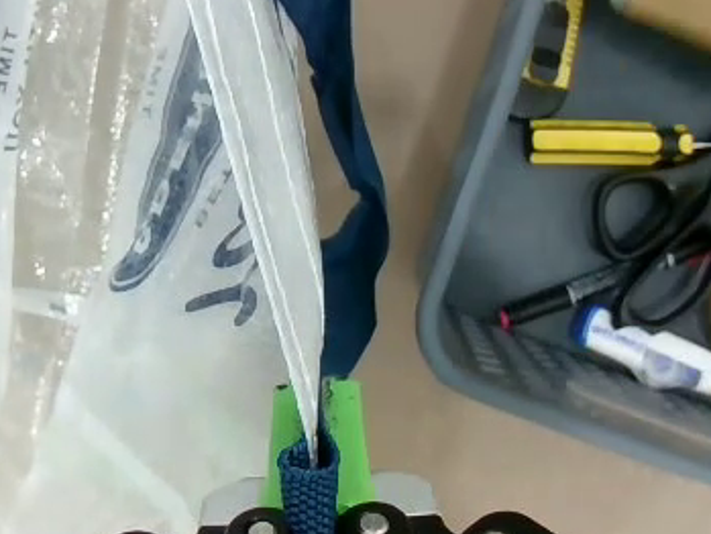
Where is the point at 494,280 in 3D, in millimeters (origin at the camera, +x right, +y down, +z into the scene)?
(66, 6, 346)

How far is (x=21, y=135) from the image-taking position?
307 mm

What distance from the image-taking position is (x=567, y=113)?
0.337 meters

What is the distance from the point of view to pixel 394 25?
0.333 metres

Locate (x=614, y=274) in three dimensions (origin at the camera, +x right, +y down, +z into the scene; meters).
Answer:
(0.124, 0.004, 0.339)

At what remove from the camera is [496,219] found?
0.343 m

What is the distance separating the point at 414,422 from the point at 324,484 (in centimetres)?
24.8

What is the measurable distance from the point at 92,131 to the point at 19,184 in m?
0.042

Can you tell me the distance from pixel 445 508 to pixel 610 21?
252mm

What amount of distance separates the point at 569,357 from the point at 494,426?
0.051 m

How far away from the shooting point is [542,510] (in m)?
0.359

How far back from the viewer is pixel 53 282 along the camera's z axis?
0.323m

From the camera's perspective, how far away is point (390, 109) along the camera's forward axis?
0.337 meters

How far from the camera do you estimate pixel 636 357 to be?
0.330 m

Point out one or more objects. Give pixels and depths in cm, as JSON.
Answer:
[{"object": "yellow screwdriver", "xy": [608, 139], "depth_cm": 32.3}]
